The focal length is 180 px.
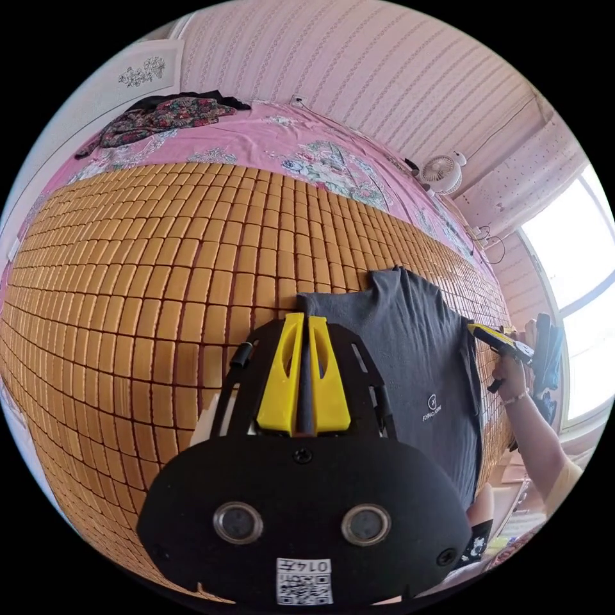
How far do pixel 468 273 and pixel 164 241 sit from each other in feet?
3.262

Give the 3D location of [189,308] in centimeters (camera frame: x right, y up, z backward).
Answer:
(-13.8, 0.6, -18.1)

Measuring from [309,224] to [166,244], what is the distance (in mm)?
237

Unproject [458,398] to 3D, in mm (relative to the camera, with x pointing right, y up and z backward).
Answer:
(344, -195, -305)

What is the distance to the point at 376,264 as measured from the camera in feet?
1.090

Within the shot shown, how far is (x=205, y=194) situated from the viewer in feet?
0.802

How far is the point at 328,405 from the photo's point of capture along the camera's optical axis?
0.219 ft

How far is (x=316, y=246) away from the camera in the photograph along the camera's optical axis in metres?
0.287

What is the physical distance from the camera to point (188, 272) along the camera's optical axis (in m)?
0.193

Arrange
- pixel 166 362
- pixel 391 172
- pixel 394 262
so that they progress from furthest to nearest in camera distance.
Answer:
pixel 391 172
pixel 394 262
pixel 166 362

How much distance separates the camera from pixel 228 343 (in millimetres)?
186

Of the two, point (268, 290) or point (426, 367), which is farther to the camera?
point (426, 367)

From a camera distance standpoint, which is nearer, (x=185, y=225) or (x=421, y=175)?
(x=185, y=225)

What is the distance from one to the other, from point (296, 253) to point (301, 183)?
220 mm

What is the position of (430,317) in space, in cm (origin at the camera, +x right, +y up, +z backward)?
(26.3, -0.8, -34.1)

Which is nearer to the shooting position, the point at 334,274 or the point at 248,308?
the point at 248,308

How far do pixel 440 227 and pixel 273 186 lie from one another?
77.0 centimetres

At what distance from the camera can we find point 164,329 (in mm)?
162

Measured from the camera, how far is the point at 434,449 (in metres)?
0.234

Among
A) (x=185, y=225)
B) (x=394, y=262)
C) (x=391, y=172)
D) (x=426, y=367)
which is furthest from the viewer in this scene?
(x=391, y=172)

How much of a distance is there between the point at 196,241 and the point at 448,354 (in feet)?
1.728

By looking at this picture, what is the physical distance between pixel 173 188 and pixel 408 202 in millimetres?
763

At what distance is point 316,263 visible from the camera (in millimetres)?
272
